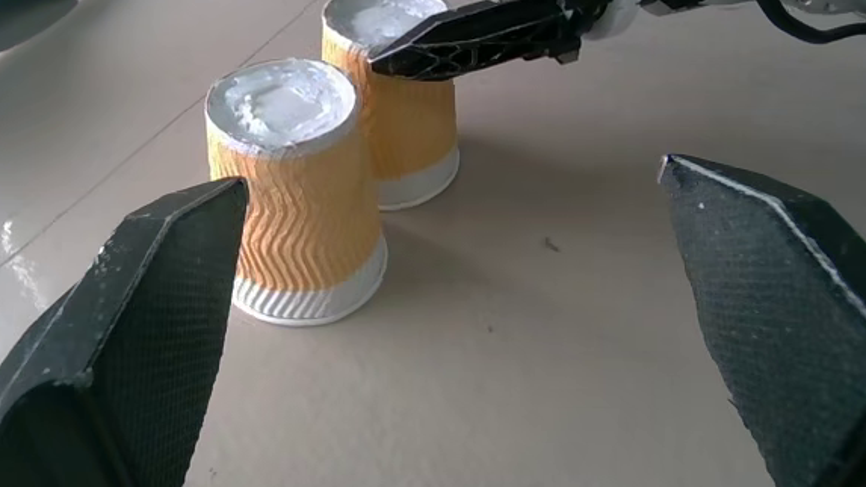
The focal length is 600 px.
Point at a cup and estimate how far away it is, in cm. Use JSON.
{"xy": [281, 118], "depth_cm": 20.1}
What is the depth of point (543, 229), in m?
0.275
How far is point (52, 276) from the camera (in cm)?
25.3
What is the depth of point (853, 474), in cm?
6.2
